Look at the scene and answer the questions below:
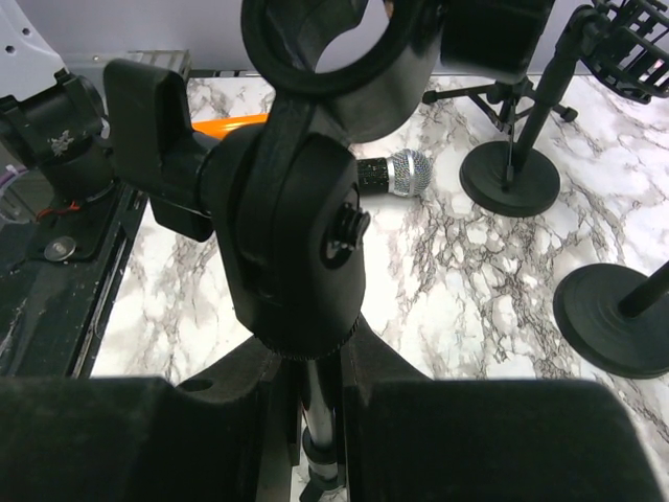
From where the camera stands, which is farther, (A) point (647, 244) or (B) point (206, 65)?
(B) point (206, 65)

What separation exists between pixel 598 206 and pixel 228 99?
483 mm

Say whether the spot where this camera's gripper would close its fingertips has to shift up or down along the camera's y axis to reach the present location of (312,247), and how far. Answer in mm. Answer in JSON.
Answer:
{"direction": "up", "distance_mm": 21}

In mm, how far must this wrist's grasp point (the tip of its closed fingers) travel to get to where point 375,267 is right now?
262

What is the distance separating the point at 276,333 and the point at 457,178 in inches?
17.34

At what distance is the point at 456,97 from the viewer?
52.6 cm

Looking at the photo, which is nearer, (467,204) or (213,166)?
(213,166)

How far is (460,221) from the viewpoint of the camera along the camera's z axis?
0.44m

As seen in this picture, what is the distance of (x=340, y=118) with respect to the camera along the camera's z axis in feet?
0.23

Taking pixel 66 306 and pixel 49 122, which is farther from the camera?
pixel 66 306

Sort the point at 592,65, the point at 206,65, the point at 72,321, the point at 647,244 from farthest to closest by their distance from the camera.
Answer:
the point at 206,65, the point at 647,244, the point at 72,321, the point at 592,65

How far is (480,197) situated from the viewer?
0.45 meters

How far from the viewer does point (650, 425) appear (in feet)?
1.06

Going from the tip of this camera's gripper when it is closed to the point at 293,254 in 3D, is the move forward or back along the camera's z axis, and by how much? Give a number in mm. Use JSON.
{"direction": "back", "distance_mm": 84}

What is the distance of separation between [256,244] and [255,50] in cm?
3.1

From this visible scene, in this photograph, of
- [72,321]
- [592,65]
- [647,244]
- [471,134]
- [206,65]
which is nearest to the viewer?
[592,65]

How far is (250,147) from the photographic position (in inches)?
2.57

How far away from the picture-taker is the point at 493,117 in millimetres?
503

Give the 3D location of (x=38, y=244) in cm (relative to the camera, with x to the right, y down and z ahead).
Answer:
(-31.0, -0.9, 42.1)

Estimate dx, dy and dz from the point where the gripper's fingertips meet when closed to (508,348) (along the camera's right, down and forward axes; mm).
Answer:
(157, 64, 210)

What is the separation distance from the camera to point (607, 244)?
42.3 cm

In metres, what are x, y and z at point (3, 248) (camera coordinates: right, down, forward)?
(-0.346, -0.005, 0.421)

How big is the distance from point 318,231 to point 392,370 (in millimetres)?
34

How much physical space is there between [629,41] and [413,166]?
0.652ft

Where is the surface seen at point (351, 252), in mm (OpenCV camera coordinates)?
(3, 0, 72)

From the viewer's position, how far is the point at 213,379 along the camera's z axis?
0.251 ft

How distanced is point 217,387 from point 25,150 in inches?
16.08
